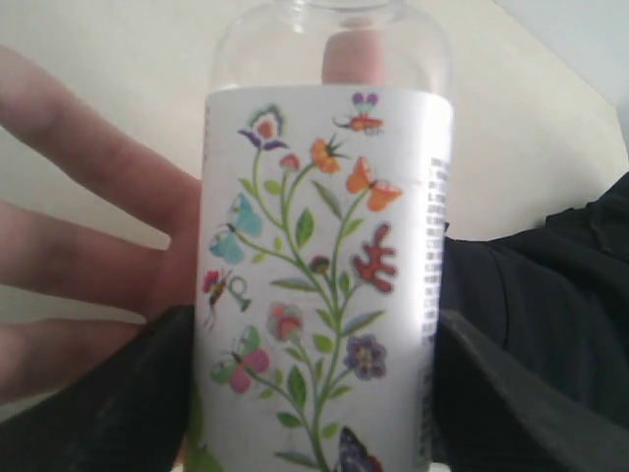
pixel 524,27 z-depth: 0.55 m
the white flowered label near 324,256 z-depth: 0.09 m
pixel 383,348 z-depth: 0.09 m
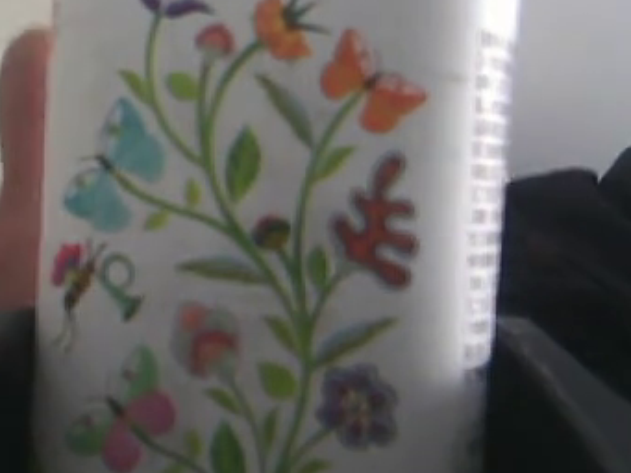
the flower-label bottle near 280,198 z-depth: 0.09 m
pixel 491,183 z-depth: 0.10 m
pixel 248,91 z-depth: 0.09 m
